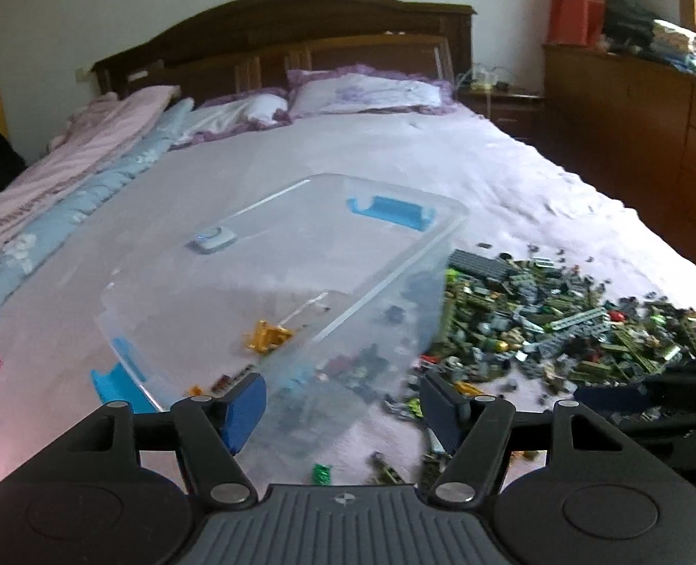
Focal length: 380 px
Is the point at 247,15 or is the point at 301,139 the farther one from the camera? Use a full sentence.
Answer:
In this photo, of the point at 247,15 and the point at 301,139, the more distant one is the point at 247,15.
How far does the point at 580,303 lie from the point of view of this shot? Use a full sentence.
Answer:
The depth at the point at 580,303 is 0.410 m.
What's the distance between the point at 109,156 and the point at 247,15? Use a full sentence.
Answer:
The estimated distance from the point at 247,15 to the point at 109,156 is 1.108 m.
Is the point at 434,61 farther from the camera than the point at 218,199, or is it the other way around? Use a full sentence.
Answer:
In this photo, of the point at 434,61 and the point at 218,199, the more distant one is the point at 434,61.
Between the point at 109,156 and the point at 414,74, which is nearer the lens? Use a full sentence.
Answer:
From the camera's viewpoint, the closer of the point at 414,74 and the point at 109,156 is the point at 109,156.
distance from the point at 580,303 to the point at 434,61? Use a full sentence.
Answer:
The distance of the point at 580,303 from the point at 434,61 is about 1.753 m.
